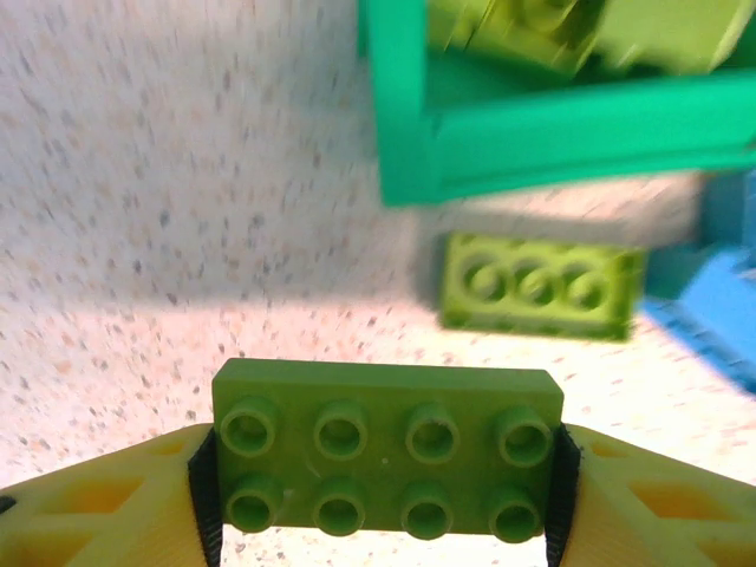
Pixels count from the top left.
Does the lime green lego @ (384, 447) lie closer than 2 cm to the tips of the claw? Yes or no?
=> yes
